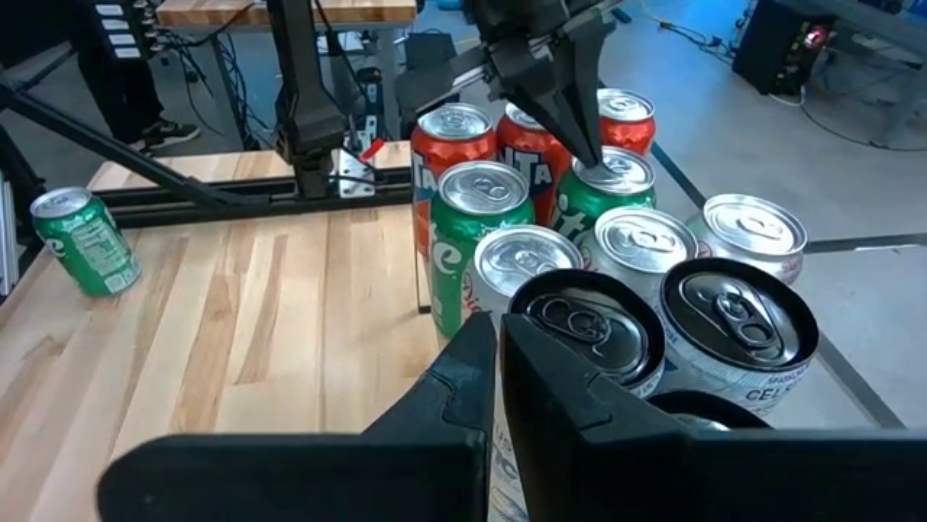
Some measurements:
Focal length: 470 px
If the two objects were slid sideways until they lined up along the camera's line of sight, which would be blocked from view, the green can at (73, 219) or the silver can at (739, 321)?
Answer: the green can
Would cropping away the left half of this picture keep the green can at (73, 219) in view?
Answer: no
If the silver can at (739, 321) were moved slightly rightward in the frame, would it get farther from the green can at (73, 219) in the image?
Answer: yes
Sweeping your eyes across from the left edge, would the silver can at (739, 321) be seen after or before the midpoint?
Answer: after
